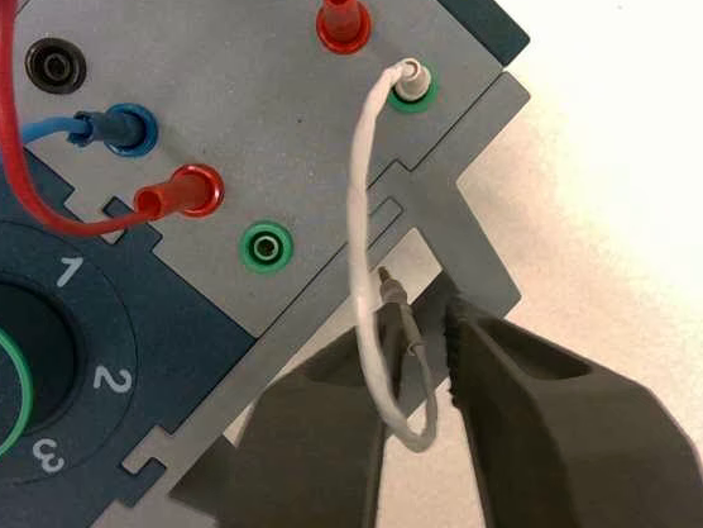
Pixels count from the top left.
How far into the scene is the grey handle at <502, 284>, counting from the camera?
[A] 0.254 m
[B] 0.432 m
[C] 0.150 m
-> C
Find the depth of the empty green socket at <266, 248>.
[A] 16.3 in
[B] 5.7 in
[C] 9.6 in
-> B
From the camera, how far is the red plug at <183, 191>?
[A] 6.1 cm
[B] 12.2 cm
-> B
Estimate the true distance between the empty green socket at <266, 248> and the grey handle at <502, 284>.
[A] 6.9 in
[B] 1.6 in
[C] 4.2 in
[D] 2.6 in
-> D
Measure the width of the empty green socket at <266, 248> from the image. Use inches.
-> 0.5 in
